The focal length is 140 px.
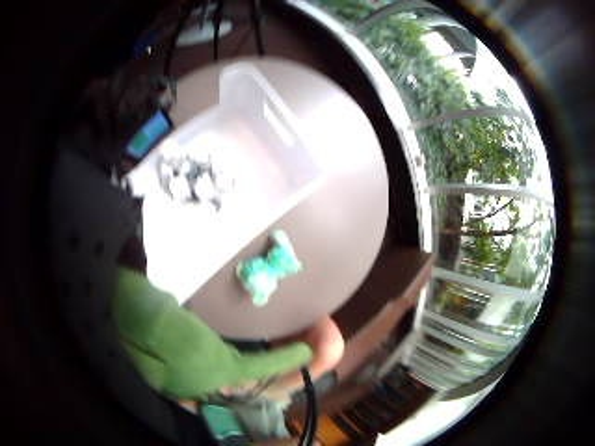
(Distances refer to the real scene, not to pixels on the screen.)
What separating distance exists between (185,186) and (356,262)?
54.4 centimetres

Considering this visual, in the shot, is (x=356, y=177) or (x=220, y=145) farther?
(x=356, y=177)

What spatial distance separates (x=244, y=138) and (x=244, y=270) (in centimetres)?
30.7

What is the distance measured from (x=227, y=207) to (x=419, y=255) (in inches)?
56.62

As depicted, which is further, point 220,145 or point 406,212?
point 406,212

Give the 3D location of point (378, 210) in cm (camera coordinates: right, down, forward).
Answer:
(29.6, -1.6, 50.4)

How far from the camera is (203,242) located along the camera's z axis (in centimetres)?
25.0

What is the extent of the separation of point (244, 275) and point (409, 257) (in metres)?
1.330

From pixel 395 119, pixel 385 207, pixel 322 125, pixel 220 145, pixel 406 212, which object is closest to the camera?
pixel 220 145

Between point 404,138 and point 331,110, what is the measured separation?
0.832m

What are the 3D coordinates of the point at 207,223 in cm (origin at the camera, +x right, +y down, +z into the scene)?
(-19.8, 1.9, 25.7)

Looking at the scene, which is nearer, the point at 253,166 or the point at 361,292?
the point at 253,166

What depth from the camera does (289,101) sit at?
332mm

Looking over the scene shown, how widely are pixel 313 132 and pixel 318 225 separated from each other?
0.890 ft

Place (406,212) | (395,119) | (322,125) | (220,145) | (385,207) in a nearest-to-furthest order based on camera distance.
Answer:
1. (220,145)
2. (322,125)
3. (385,207)
4. (395,119)
5. (406,212)

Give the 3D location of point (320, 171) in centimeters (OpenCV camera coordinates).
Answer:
(3.1, -7.2, 22.6)

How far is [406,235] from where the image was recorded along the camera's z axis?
1250mm

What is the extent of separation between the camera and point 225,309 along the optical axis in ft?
0.992

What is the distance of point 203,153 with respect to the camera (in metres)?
0.249

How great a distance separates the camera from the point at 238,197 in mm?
287

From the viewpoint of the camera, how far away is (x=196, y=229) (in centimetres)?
24.6

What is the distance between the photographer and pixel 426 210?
110.3 centimetres

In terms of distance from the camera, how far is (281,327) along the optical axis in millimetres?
374
